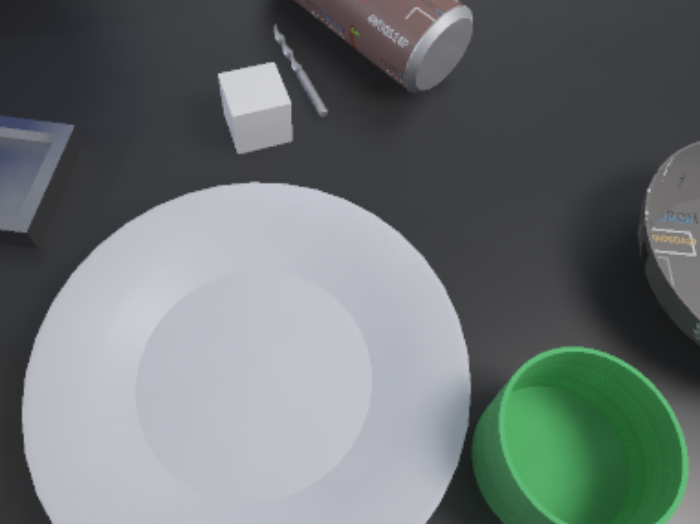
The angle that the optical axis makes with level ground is 62°.
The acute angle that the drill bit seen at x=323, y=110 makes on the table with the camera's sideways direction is 65°.
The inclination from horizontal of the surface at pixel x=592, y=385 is 88°.
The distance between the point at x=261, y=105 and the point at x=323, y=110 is 4.5 cm.
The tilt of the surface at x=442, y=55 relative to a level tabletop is 90°.
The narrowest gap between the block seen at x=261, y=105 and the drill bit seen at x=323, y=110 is 1.7 cm.
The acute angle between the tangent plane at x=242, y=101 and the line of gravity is 90°.
